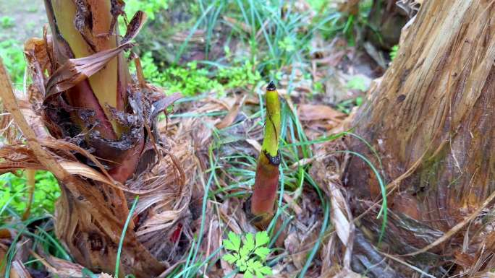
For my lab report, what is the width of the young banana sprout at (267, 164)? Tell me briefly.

3.4 cm

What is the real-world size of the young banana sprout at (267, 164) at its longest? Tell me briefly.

Roughly 24.0 cm.

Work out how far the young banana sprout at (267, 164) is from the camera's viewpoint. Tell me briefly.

About 84.3 cm from the camera.

